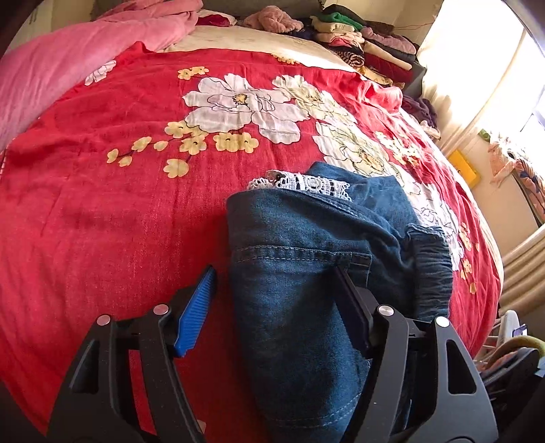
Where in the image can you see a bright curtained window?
[477, 68]

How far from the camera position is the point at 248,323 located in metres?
0.093

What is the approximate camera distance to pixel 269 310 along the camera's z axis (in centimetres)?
9.4

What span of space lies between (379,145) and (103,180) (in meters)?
0.376

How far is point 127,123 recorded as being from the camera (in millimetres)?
176

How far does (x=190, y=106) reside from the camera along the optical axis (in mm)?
211

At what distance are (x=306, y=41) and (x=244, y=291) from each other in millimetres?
1635

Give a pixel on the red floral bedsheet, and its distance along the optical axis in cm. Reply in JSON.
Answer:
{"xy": [102, 204], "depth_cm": 12.9}

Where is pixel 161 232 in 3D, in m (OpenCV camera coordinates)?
(-0.077, 0.010, 0.131)

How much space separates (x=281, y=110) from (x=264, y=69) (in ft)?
0.461

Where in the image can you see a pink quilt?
(85, 61)

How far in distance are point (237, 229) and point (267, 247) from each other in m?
0.023

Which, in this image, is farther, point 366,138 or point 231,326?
point 366,138

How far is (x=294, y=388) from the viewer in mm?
74

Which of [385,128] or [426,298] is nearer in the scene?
[426,298]

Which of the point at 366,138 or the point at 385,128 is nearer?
the point at 366,138

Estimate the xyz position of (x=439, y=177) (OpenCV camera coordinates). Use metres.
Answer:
(0.307, -0.074, 0.290)

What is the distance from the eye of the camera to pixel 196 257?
129 mm

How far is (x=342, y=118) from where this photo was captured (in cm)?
30.9

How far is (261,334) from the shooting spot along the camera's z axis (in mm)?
89
